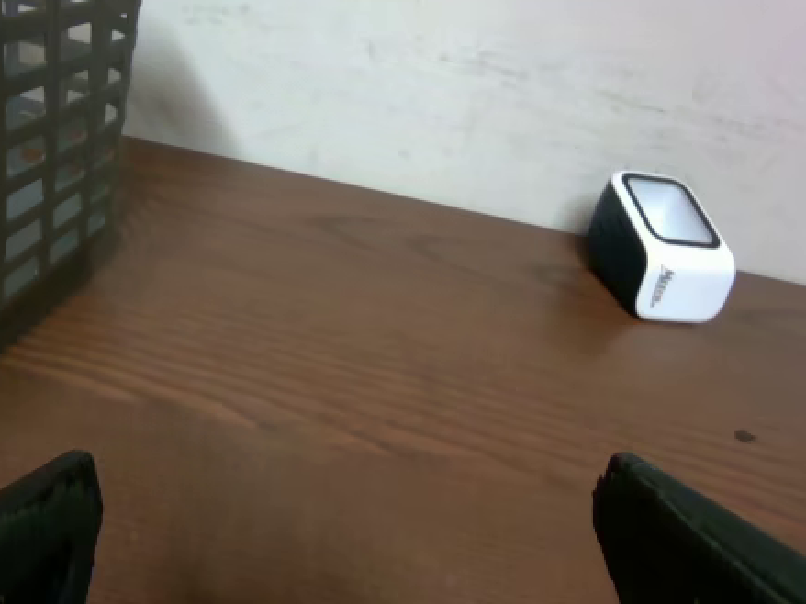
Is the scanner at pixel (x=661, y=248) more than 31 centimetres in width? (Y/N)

N

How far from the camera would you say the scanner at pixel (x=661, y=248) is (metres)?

0.476

